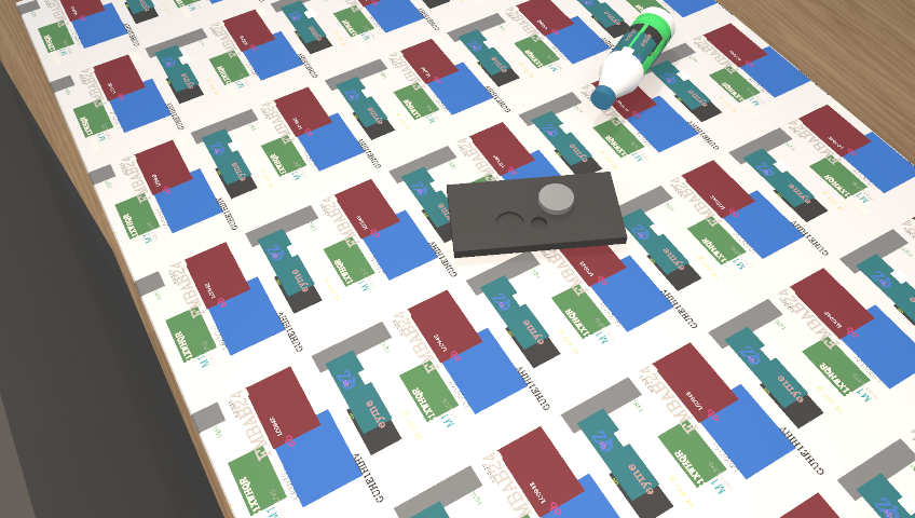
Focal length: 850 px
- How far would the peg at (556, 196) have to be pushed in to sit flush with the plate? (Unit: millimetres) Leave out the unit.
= 8
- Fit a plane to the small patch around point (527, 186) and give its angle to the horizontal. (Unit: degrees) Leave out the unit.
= 0
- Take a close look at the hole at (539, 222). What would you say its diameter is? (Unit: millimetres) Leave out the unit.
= 19
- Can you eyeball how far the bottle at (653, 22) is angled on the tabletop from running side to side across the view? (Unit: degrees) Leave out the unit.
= 58
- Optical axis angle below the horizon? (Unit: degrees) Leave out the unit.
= 54
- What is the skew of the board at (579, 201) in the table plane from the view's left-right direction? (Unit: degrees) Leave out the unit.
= 5
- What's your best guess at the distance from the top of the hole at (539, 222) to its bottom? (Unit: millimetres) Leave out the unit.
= 6
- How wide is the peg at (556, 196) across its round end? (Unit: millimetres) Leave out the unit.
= 42
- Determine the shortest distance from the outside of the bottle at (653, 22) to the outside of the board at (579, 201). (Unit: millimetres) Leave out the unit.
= 102
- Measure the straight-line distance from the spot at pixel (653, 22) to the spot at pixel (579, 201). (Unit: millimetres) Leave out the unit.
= 303
